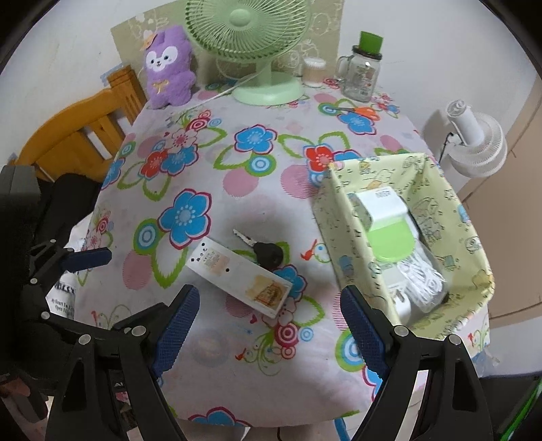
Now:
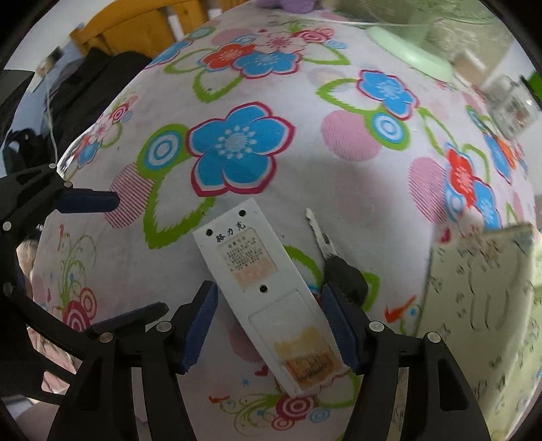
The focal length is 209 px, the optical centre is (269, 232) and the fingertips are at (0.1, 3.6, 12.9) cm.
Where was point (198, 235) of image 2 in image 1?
[188, 263]
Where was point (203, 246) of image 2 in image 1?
[192, 266]
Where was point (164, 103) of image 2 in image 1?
[132, 209]
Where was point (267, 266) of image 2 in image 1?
[224, 259]
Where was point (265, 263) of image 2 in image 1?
[223, 259]
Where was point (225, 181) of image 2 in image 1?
[189, 236]
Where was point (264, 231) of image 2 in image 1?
[216, 246]
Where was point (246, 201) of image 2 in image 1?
[202, 239]
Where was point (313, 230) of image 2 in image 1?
[240, 237]
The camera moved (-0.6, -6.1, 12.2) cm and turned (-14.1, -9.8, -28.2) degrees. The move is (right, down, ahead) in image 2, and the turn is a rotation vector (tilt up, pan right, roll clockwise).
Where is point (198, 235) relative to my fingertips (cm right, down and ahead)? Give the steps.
Same point in image 1: (188, 263)
Lens distortion: small
With the camera's turn undone = (188, 263) rotated by (14.1, 9.8, 28.2) degrees = (232, 181)
Disparity in y = 181 − 235 = -54 px
Pixels from centre = 181 − 232 = -51 px
Depth = (focal length × move down − pixels from centre × move ahead) / disparity = (209 × (-6.1) − (-51) × 12.2) / (-54) = (-1274.9 − (-622.2)) / (-54) = -652.7 / (-54) = 12.1 cm
Right of the camera = (x − centre x) × depth / focal length = (198 − 269) × 12.1 / 209 = -4.1 cm
Down from the camera = (y − centre y) × depth / focal length = (235 − 232) × 12.1 / 209 = 0.2 cm
Offset = (right, down, depth) − fingertips = (-4.1, 0.2, 12.1) − (0.1, 3.6, 12.9) = (-4.2, -3.4, -0.8) cm
Would closing now pinch that exact spot? no
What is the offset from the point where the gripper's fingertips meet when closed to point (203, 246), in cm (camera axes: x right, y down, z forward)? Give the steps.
Same point in image 1: (192, 266)
Lens distortion: small
With the camera's turn undone = (192, 266) rotated by (14.1, 9.8, 28.2) degrees = (234, 185)
Disparity in y = 185 − 246 = -61 px
Pixels from centre = 185 − 232 = -47 px
Depth = (focal length × move down − pixels from centre × move ahead) / disparity = (209 × (-6.1) − (-47) × 12.2) / (-61) = (-1274.9 − (-573.4)) / (-61) = -701.5 / (-61) = 11.5 cm
Right of the camera = (x − centre x) × depth / focal length = (203 − 269) × 11.5 / 209 = -3.6 cm
Down from the camera = (y − centre y) × depth / focal length = (246 − 232) × 11.5 / 209 = 0.8 cm
Offset = (right, down, depth) − fingertips = (-3.6, 0.8, 11.5) − (0.1, 3.6, 12.9) = (-3.7, -2.8, -1.4) cm
Would closing now pinch that exact spot? no
